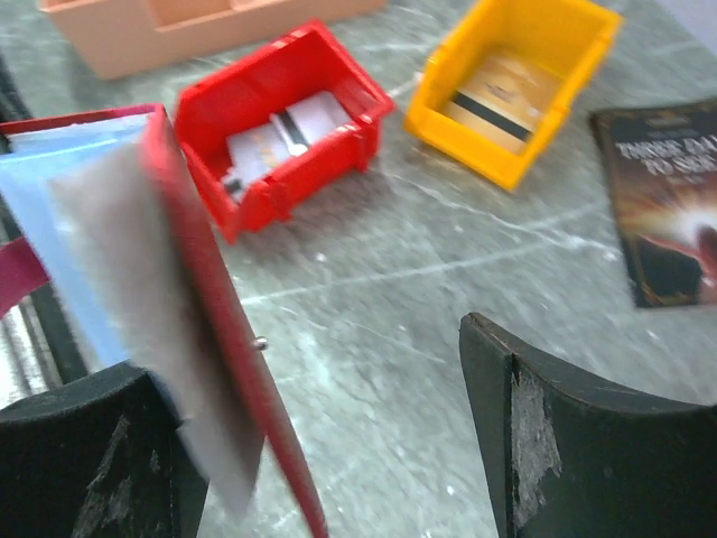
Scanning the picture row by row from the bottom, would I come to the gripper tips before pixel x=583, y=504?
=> No
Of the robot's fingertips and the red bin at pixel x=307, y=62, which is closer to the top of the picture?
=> The red bin at pixel x=307, y=62
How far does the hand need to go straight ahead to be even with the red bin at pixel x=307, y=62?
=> 328 mm
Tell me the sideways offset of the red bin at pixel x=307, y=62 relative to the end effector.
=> Left 54 mm
